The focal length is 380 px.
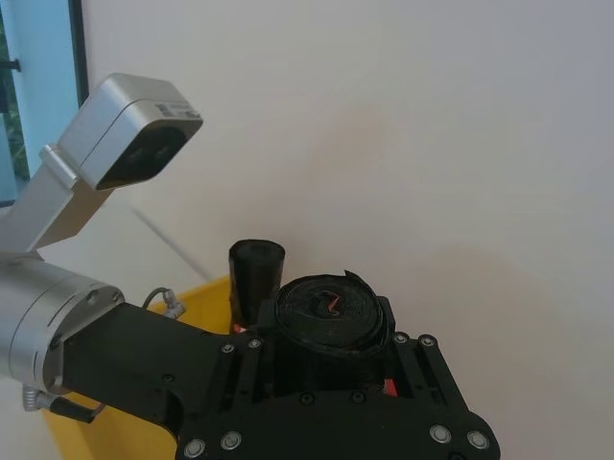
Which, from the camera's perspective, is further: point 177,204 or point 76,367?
point 177,204

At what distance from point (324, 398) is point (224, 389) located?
0.04 meters

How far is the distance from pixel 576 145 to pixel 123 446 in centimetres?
41.5

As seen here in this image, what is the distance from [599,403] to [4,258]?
361mm

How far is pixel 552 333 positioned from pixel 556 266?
5.0cm

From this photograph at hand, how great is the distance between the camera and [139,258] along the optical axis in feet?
1.91

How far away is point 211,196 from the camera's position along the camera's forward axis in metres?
0.51

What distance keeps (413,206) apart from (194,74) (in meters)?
0.33

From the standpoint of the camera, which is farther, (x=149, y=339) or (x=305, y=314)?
(x=149, y=339)

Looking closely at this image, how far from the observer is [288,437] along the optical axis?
0.10 meters

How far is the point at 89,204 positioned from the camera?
17.0 cm

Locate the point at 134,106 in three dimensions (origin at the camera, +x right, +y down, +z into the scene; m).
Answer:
(-0.061, -0.043, 0.130)

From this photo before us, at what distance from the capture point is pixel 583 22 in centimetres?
20.6

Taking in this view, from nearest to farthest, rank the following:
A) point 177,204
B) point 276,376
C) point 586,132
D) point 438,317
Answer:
point 276,376 < point 586,132 < point 438,317 < point 177,204

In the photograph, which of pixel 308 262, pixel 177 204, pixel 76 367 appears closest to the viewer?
pixel 76 367

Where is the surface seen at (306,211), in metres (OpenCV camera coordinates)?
(-0.002, -0.019, 0.393)

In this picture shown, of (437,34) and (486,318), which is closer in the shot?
(437,34)

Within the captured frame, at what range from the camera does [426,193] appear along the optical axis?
296mm

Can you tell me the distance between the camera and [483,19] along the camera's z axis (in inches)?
9.36

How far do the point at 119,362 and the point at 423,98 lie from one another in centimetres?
25.6

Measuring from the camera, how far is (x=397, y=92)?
0.29 meters

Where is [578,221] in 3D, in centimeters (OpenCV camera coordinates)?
(16.6, -0.5, 23.0)

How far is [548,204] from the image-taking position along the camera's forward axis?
0.24 metres
